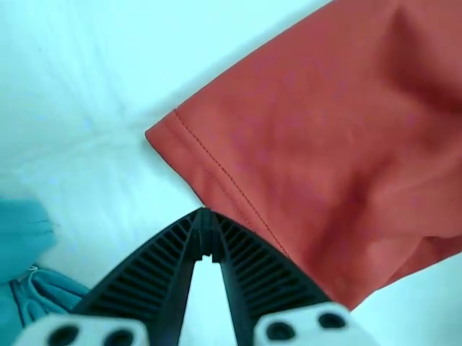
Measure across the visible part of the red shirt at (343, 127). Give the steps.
True span ≈ 15.0 cm
Endpoints: (281, 34), (434, 263)
Apparent span = √((434 - 281)² + (263 - 34)²) = 275 px
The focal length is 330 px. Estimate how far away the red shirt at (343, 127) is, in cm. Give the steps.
Distance = focal length × true span / apparent span = 330 × 15.0 / 275 = 18.0 cm
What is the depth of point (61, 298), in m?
0.194
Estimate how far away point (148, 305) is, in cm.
8.3
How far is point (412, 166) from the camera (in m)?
0.165
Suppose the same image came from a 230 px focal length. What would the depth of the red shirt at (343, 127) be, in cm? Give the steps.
Distance = focal length × true span / apparent span = 230 × 15.0 / 275 = 12.5 cm
